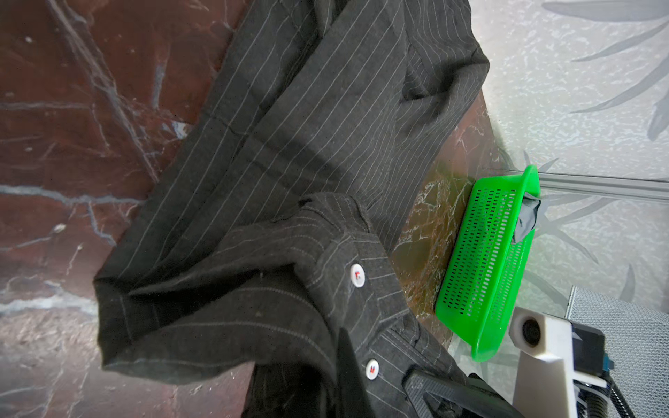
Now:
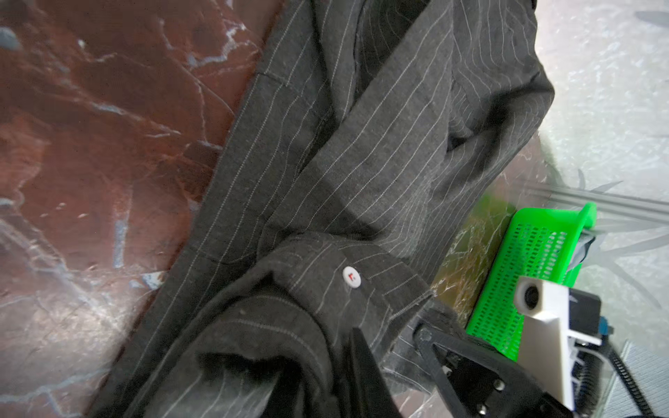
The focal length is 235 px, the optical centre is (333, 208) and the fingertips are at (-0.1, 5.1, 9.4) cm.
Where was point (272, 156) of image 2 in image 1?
[270, 53]
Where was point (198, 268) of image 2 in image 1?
[211, 126]
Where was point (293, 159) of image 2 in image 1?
[285, 67]
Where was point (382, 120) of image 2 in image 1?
[356, 35]
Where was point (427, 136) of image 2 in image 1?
[391, 52]
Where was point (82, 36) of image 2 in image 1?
out of view
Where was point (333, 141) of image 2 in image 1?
[321, 47]
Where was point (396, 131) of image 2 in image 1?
[367, 45]
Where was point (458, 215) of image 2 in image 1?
[423, 163]
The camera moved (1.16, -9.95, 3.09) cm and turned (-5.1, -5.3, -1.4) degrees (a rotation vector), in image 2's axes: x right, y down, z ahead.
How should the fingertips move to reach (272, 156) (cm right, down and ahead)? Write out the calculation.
In image 1: (270, 53)
Lens distortion: small
With the camera's turn undone = (270, 53) rotated by (5.1, 5.3, 1.4) degrees = (294, 23)
Parallax in y = 23 − 156 = -133 px
Pixels from centre = 23 − 208 = -185 px
Depth = (focal length × move down − pixels from centre × move ahead) ÷ parallax = (235 × (-9.95) − (-185) × 3.09) ÷ (-133) = (-2338.25 − (-571.65)) ÷ (-133) = -1766.6 ÷ (-133) = 13.3 cm
Right of the camera ≈ -3.4 cm
Down from the camera ≈ -2.7 cm
Offset = (right, down, depth) − fingertips = (-3.4, -2.7, 13.3) − (-0.1, 5.1, 9.4) = (-3.3, -7.8, 3.9) cm
Between the fingers? no
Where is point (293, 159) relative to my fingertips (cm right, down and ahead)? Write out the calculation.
In image 1: (285, 67)
Lens distortion: small
With the camera's turn undone = (285, 67) rotated by (5.1, 5.3, 1.4) degrees = (309, 38)
Parallax in y = 38 − 159 = -121 px
Pixels from centre = 38 − 208 = -170 px
Depth = (focal length × move down − pixels from centre × move ahead) ÷ parallax = (235 × (-9.95) − (-170) × 3.09) ÷ (-121) = (-2338.25 − (-525.3)) ÷ (-121) = -1812.95 ÷ (-121) = 15.0 cm
Right of the camera ≈ -2.5 cm
Down from the camera ≈ -2.9 cm
Offset = (right, down, depth) − fingertips = (-2.5, -2.9, 15.0) − (-0.1, 5.1, 9.4) = (-2.4, -8.0, 5.6) cm
Between the fingers? no
